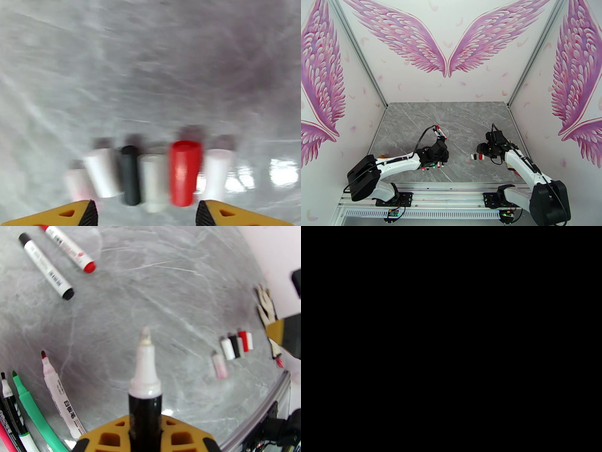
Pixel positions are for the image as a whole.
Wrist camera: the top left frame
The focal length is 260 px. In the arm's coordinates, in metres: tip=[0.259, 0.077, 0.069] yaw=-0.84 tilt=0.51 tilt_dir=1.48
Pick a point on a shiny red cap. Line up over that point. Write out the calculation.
Shiny red cap: at (184, 172)
Where the gripper would land: (181, 166)
Offset right in the image ~ 0.002 m
Offset up in the image ~ -0.004 m
Image right, in the arm's axes = (cos(yaw), sin(yaw)) = (cos(-0.84), sin(-0.84)) = (0.667, -0.745)
Image up, in the arm's axes = (-sin(yaw), cos(yaw)) = (0.745, 0.667)
Move = offset right * image right + offset up * image up = 0.002 * (0.667, -0.745) + (-0.004) * (0.745, 0.667) = (-0.002, -0.004) m
New position = tip + move = (0.259, 0.077) + (-0.002, -0.004) = (0.257, 0.073) m
Length of the move = sqrt((-0.002)**2 + (-0.004)**2) = 0.004 m
Lined up before the move (within 0.02 m)? 0.004 < 0.02, so yes
